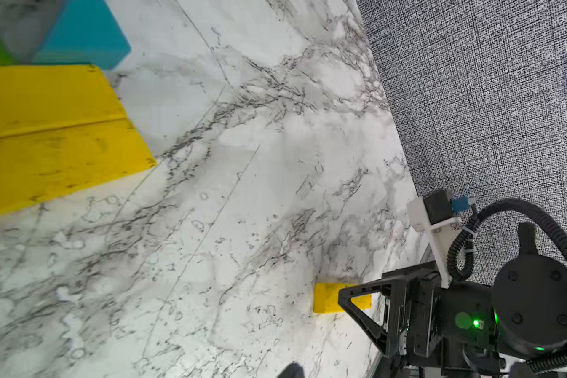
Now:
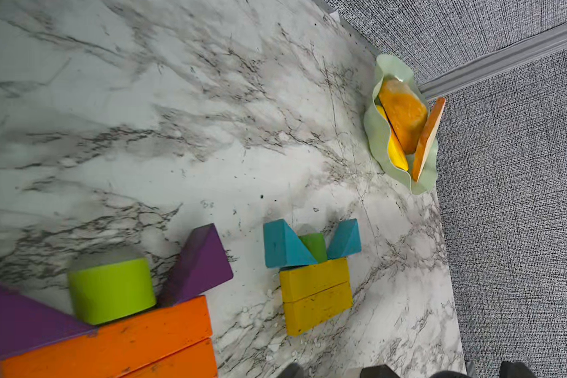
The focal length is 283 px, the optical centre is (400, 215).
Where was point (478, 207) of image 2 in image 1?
[421, 17]
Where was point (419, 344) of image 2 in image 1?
[351, 213]
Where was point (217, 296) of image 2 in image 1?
out of view
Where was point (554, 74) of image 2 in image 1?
out of view
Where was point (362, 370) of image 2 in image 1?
moved
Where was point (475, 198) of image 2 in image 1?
[416, 3]
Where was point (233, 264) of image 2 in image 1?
out of view
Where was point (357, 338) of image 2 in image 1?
[203, 219]
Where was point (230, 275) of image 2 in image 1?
out of view
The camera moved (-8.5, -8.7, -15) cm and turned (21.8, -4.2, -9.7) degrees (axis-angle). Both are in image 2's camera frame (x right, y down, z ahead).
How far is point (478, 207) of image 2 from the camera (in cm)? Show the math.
Same point in image 1: (421, 17)
Lens distortion: small, but non-square pixels can throw off triangulation
Estimated depth ~ 72.8 cm
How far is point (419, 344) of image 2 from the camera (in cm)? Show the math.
Same point in image 1: (351, 213)
Lens distortion: small, but non-square pixels can throw off triangulation
Estimated depth ~ 52.1 cm
